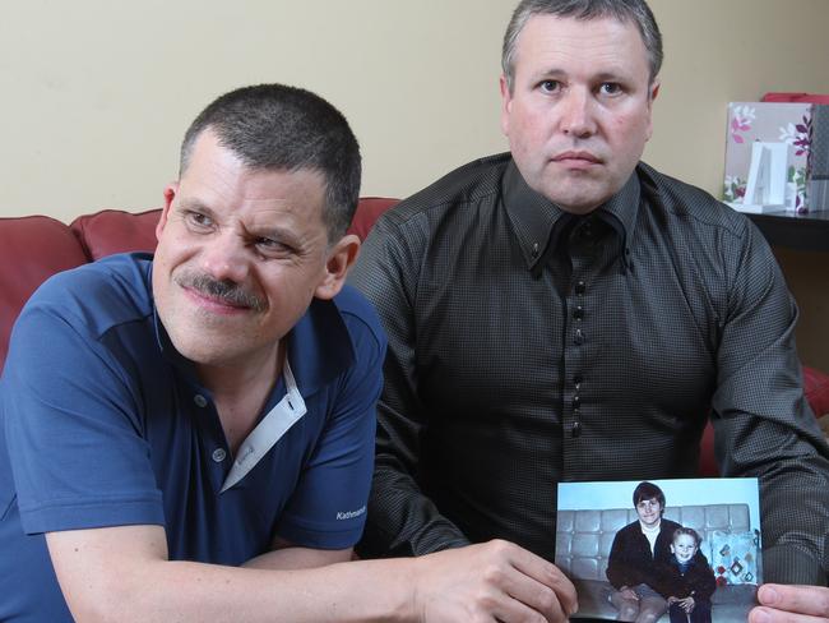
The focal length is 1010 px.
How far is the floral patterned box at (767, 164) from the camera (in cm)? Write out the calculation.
Opposite edges: (764, 102), (764, 213)
Actual size ≈ 34.4 cm
Apparent size = 213 - 102 = 111 px
Depth = focal length · actual size / apparent size = 1010 · 34.4 / 111 = 313.0 cm
